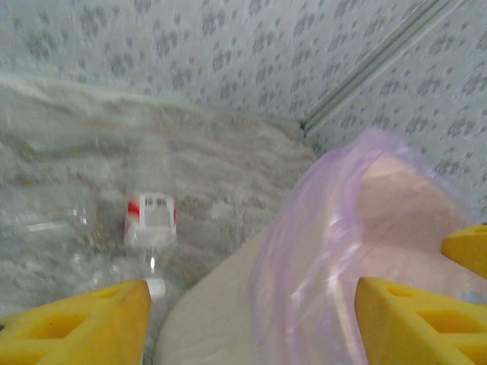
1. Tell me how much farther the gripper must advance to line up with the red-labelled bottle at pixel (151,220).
9.4 in.
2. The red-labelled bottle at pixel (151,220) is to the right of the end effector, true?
No.
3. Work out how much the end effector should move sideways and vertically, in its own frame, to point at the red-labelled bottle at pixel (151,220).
Left by 4.8 in and down by 5.0 in.
